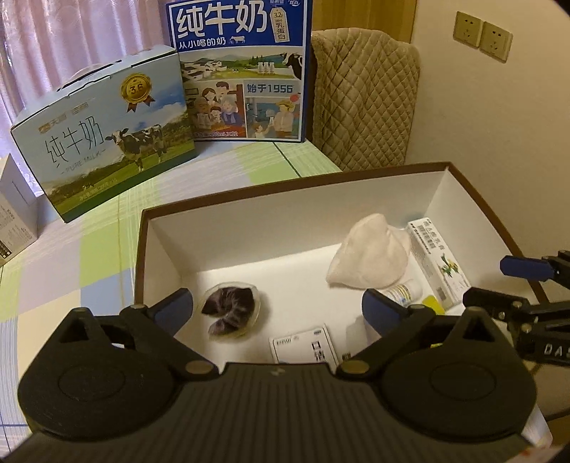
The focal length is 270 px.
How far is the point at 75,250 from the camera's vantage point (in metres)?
0.32

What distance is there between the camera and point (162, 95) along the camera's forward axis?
0.33 metres

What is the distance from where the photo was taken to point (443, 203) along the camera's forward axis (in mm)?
290

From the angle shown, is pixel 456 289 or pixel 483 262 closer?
pixel 483 262

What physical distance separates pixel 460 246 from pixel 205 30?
1.540 feet

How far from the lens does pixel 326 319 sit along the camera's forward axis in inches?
10.61

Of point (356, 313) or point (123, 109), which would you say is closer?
point (356, 313)

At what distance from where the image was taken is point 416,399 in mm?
44

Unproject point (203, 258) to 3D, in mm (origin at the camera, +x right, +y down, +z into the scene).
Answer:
(-83, 34, 285)

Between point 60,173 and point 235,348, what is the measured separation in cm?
35.2

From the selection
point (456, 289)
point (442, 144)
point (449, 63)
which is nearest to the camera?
point (456, 289)

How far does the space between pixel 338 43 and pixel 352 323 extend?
0.53 metres

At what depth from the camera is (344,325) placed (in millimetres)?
264

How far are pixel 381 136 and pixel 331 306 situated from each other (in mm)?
597

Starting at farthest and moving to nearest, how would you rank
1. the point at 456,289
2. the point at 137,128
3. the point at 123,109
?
the point at 137,128 > the point at 123,109 > the point at 456,289

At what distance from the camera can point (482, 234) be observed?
232 mm

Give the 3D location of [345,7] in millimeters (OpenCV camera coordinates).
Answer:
(152, -498, 435)

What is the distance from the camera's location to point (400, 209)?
30.6cm

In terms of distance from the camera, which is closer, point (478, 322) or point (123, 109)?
point (478, 322)

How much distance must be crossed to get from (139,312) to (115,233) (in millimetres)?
316

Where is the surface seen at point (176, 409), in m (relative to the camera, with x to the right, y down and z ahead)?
(-0.022, 0.039, 0.044)

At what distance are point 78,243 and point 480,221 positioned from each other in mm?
541

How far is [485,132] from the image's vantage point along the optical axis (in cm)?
51.8
